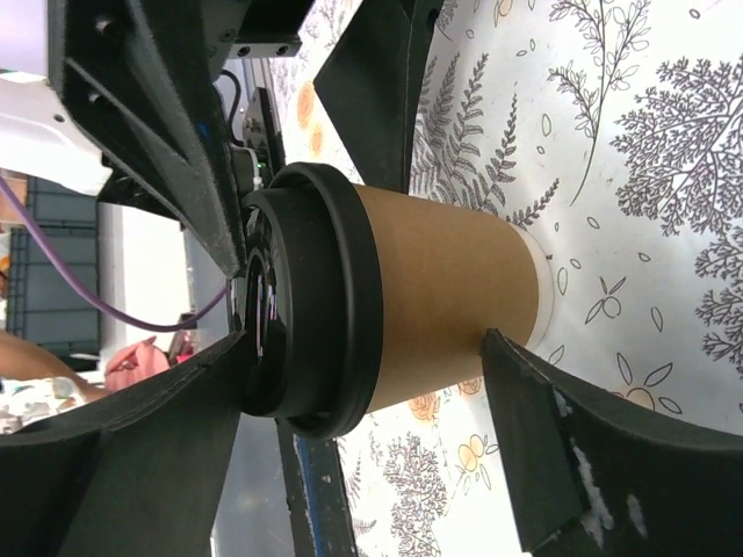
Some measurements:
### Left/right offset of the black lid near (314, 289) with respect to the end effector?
Left: 1.4cm.

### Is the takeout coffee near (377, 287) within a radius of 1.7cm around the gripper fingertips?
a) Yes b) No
b

